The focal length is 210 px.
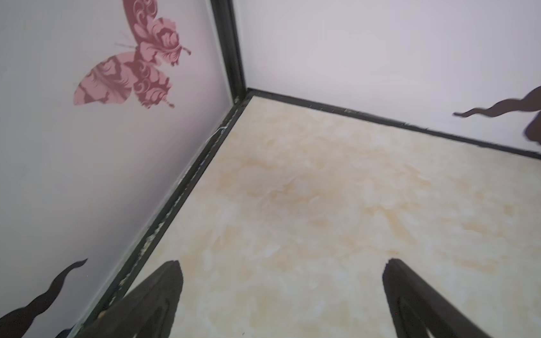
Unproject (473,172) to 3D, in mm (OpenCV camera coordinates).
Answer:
(344, 5, 347)

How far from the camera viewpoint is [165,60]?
0.326 m

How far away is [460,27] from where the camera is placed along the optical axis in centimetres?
30.0

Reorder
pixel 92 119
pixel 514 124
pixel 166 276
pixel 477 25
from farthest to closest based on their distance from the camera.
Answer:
1. pixel 514 124
2. pixel 477 25
3. pixel 92 119
4. pixel 166 276

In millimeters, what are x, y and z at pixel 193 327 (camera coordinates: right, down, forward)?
(-87, 168, 265)

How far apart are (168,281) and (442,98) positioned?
1.635 ft

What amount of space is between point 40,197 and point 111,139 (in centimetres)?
8.6

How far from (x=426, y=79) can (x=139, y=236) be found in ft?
1.853

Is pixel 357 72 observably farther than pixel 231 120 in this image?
No

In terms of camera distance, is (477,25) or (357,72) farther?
(357,72)

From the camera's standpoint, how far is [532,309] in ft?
0.813

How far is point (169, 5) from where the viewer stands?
11.95 inches

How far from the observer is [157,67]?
1.039 ft

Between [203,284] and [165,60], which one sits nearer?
[203,284]

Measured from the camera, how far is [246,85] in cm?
52.0

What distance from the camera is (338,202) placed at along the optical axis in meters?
0.335

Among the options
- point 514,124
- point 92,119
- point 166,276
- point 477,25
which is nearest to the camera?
point 166,276

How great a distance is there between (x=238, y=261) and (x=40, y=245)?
0.706ft

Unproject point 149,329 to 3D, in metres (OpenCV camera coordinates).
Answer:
(-0.044, 0.055, 0.086)

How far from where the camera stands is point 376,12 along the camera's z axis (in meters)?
0.323

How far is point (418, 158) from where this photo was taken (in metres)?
0.370

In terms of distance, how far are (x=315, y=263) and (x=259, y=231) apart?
87 millimetres

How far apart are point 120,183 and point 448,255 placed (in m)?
0.460
